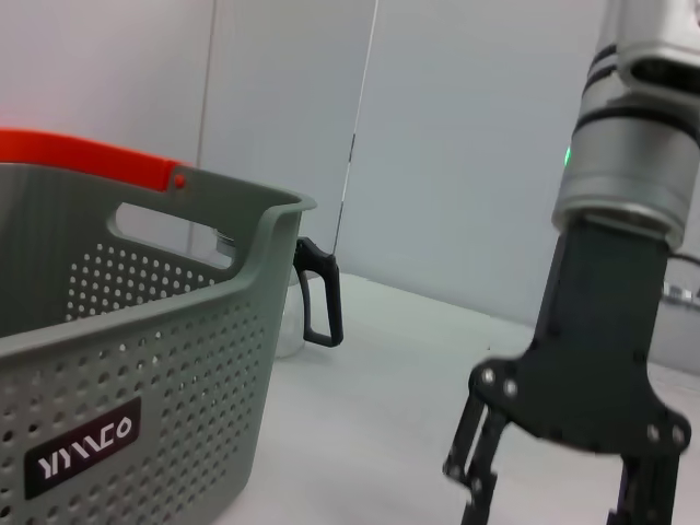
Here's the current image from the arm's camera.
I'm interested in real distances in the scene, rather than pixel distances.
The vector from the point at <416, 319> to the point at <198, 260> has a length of 45.5 cm.
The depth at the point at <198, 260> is 47.2 cm.
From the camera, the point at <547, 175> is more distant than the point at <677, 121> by 58.5 cm.
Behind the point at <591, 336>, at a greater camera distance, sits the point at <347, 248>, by 74.5 cm.
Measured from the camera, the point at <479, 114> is 92.8 cm away.
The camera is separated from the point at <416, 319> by 87.5 cm.
